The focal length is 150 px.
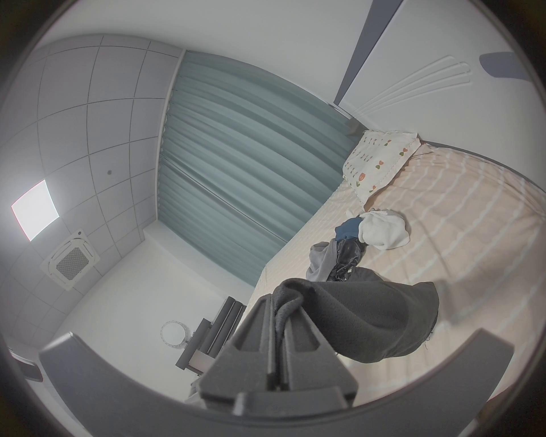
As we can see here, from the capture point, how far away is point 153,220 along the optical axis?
2.875 m

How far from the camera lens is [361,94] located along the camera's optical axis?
1.583 feet

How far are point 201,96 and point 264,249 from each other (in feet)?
7.849

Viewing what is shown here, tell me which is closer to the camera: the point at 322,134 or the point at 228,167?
the point at 322,134

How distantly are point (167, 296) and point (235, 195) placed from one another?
255.3cm

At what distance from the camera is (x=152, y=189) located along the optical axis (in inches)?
93.19

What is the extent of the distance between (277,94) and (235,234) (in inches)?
80.71

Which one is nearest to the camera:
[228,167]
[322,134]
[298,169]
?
[322,134]

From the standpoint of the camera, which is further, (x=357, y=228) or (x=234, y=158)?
(x=234, y=158)

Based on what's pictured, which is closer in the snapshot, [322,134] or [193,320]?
[322,134]

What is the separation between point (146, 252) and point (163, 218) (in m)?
0.898

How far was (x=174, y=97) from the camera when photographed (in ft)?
4.813

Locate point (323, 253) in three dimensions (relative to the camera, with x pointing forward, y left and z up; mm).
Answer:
(598, -218, -149)

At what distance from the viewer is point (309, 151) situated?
1.475 m

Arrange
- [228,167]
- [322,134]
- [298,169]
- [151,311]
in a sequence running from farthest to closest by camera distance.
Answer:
[151,311] → [228,167] → [298,169] → [322,134]

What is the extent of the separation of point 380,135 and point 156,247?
13.388 feet

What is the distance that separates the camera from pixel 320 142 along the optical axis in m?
1.396

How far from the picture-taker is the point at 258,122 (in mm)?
1449

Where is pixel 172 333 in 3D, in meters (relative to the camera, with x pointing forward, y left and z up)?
(2.024, 1.899, -2.176)

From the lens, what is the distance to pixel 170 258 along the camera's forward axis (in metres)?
2.788

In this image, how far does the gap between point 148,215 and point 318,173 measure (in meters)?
3.409

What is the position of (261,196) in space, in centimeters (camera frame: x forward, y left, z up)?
(191.8, 14.5, 29.0)

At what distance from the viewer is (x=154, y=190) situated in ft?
8.011
